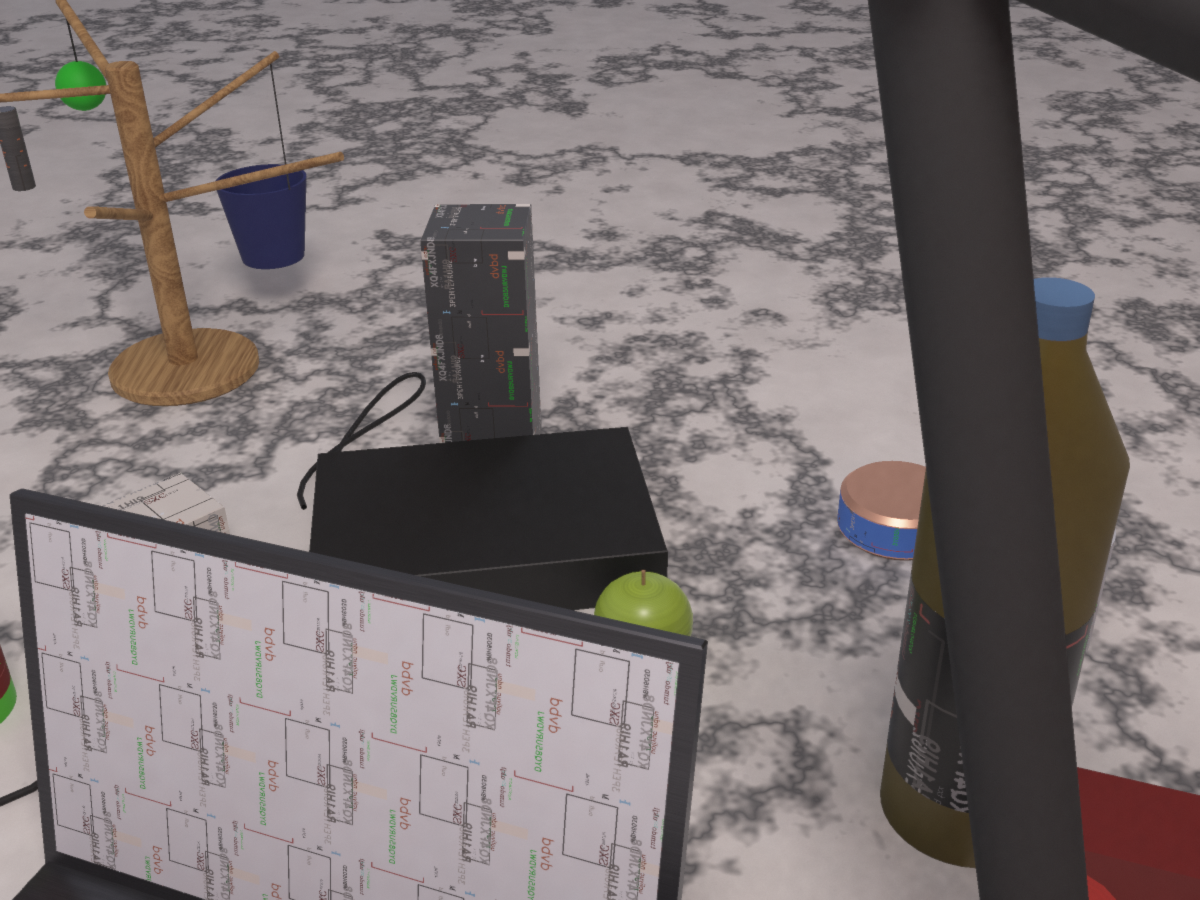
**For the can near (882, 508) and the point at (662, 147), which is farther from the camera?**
the point at (662, 147)

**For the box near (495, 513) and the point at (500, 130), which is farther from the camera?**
the point at (500, 130)

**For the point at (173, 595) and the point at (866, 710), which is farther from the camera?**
the point at (866, 710)

